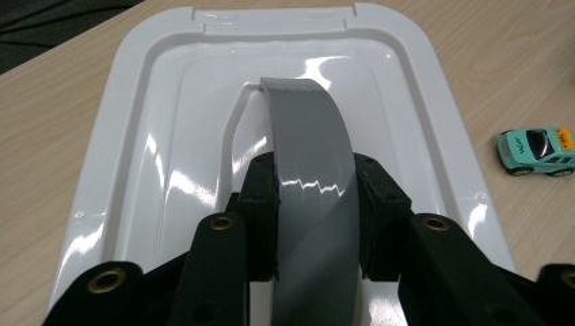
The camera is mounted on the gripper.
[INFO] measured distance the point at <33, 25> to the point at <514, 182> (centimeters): 172.6
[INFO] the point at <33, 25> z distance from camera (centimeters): 124.4
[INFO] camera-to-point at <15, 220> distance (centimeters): 24.8
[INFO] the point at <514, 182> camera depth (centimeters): 26.8
